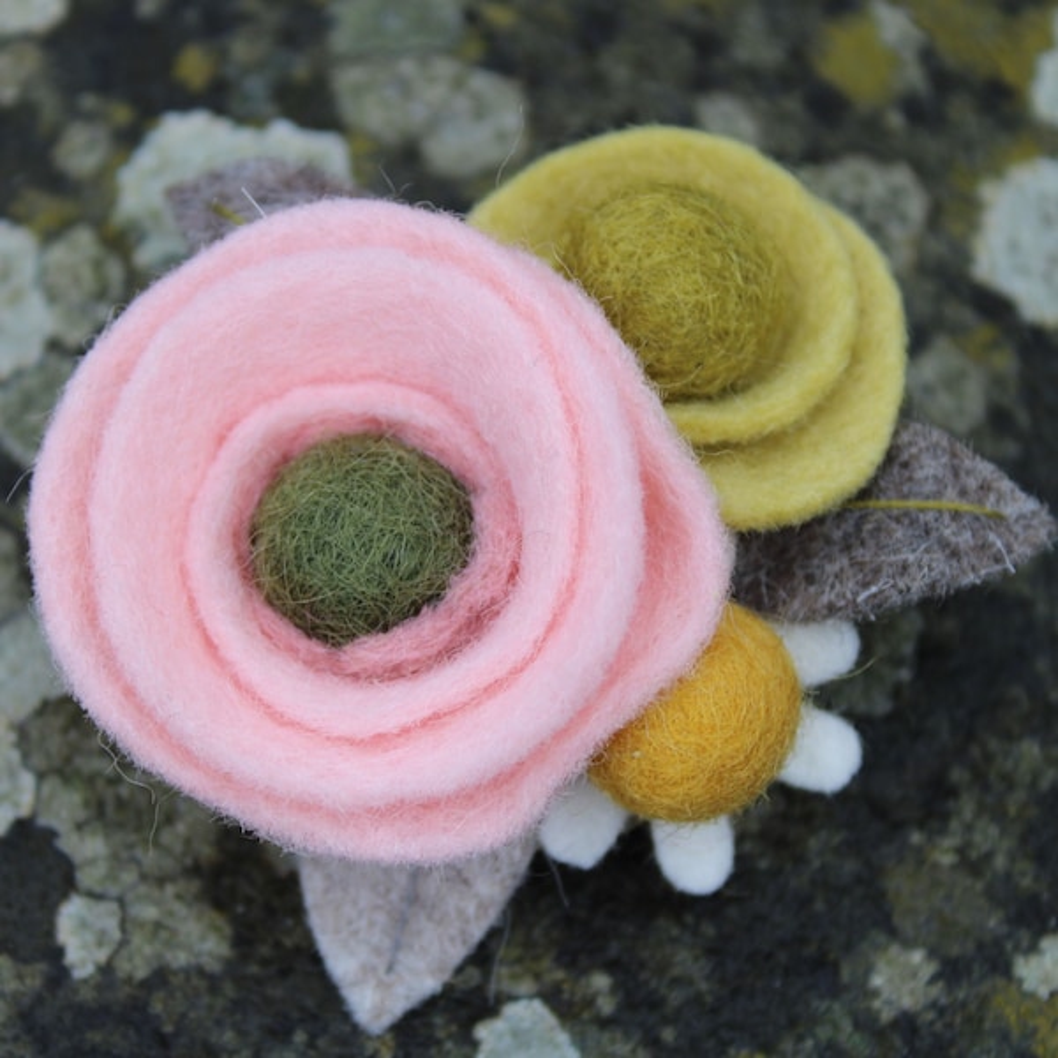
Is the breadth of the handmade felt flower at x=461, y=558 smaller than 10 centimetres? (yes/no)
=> yes
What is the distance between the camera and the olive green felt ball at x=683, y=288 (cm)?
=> 13.2 centimetres
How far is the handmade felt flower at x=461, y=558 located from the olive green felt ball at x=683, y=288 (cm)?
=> 2.4 centimetres
